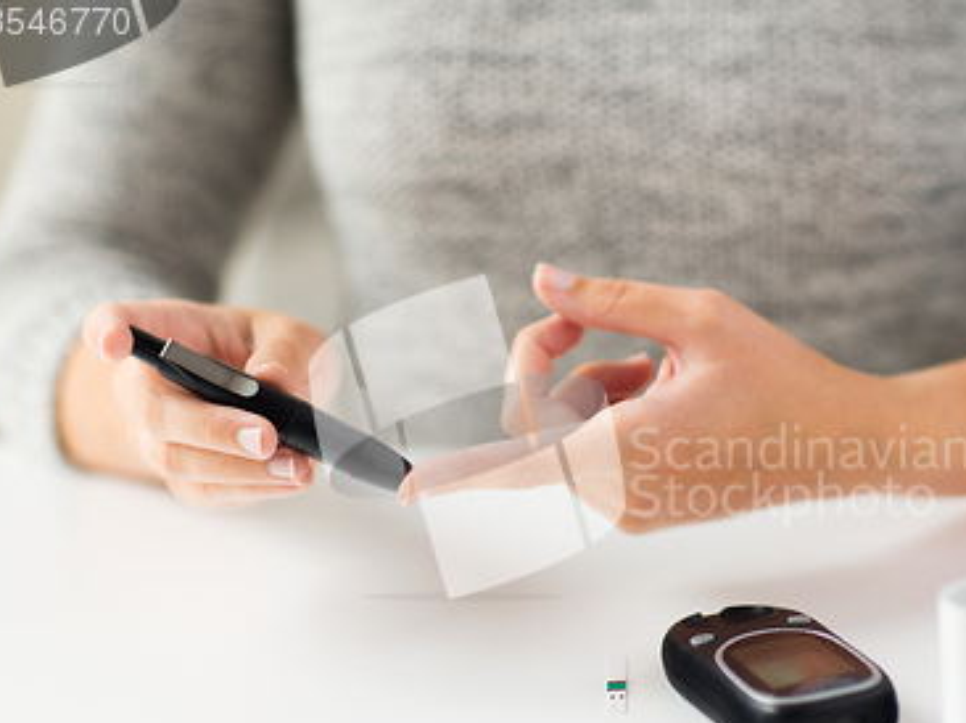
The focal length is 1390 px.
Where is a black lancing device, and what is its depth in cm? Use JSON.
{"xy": [275, 412], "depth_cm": 47.2}
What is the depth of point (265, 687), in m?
0.458
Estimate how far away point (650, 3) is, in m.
0.670
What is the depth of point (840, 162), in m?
0.681
